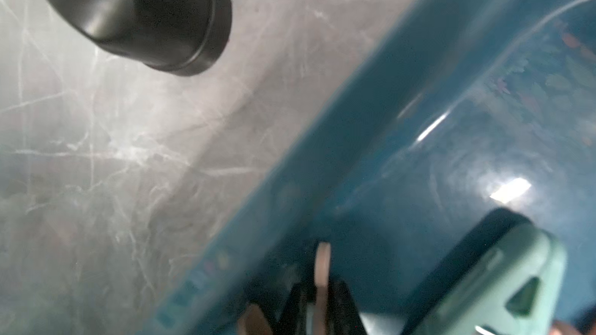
**Question:** how far from the pale clothespin at pixel <322, 257> are the gripper tips right now
Options: 2 centimeters | 4 centimeters
**Answer:** 2 centimeters

**Question:** How should I move, left or right, to get my gripper in line with the blue tray at pixel <430, 107>?
Options: right | left
**Answer:** right

**Question:** What is the up/down distance the TCP must travel in the tool frame to align with the blue tray at pixel <430, 107>?
Options: 6 centimeters up | 6 centimeters down
**Answer:** 6 centimeters up

